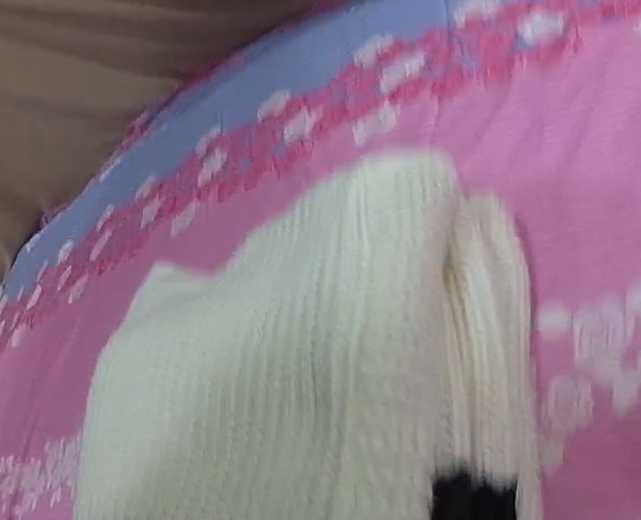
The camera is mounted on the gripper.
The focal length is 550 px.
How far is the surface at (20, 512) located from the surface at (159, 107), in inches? Just about 24.5 inches.
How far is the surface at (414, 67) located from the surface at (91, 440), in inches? Just about 12.7 inches.
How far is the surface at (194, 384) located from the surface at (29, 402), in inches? Just about 17.4 inches.
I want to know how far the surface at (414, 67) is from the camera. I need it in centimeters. Close to 39.2 centimeters.
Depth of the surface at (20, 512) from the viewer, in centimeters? Estimated at 43.8 centimeters.
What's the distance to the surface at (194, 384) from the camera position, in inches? Roughly 8.3 inches from the viewpoint.
